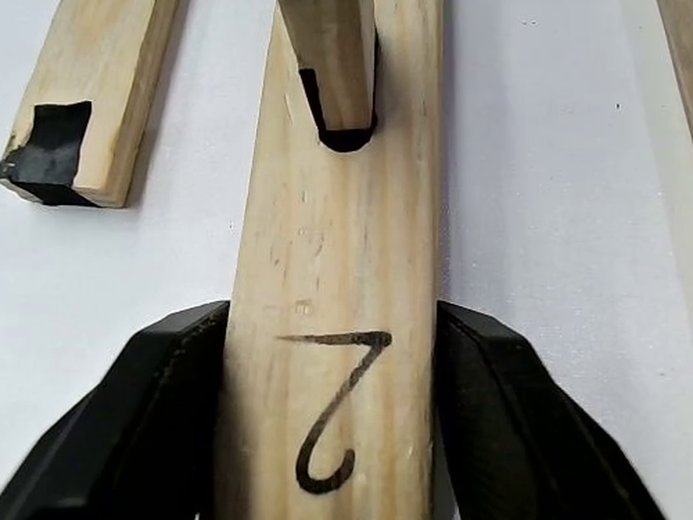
I want to know how far pixel 679,114 is from the camera. [millimeters] Digits only.
116

How far from the camera would you say pixel 367,418 is in millimeters? Digits only.
72

Which is closer to the camera if you compare pixel 298,445 and pixel 692,235?
pixel 298,445

Camera distance of pixel 25,162 in millimeters? Digits only.
102

what's the real distance pixel 679,114 to pixel 25,162
[millimeters] Digits only.
168

For this image, determine the depth of pixel 72,370. [millimeters] Digits only.
97

Are the camera and pixel 642,205 separated by more than 50 millimetres? Write 1 for yes and 0 for no.
1

